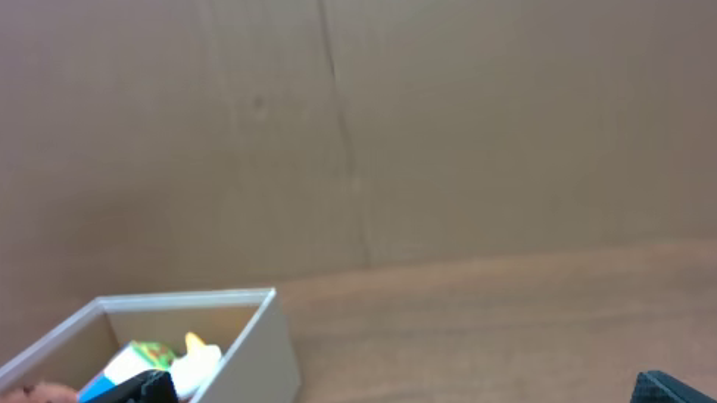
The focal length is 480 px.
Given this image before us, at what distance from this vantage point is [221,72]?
1.976 ft

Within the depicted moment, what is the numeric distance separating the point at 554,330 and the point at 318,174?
34.2cm

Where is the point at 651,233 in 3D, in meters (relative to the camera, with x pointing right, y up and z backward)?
(0.383, -0.041, -0.592)

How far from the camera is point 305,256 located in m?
0.674

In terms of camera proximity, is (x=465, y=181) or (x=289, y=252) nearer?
(x=465, y=181)

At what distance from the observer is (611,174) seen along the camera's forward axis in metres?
0.576

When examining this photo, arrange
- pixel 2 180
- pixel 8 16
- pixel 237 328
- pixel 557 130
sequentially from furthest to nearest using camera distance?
pixel 2 180 → pixel 8 16 → pixel 557 130 → pixel 237 328

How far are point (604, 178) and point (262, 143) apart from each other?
0.435 metres

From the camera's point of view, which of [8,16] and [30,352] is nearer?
[30,352]

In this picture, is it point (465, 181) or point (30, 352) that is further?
point (465, 181)

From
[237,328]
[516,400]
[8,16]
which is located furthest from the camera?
[8,16]

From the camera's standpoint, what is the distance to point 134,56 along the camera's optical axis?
2.000ft

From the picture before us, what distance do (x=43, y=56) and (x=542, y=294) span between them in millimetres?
667

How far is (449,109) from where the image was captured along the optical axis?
22.83 inches

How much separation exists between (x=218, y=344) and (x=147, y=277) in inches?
12.31

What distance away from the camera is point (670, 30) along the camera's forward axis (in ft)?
1.696

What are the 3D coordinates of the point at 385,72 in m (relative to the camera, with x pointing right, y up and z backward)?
(0.033, 0.153, -0.577)

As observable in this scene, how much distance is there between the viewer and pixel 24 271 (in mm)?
742

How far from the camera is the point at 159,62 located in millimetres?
608

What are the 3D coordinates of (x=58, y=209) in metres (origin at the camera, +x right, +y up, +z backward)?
(-0.418, -0.012, -0.698)

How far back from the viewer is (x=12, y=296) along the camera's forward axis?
0.762 meters

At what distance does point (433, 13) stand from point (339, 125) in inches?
6.75

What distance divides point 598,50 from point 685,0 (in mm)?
101
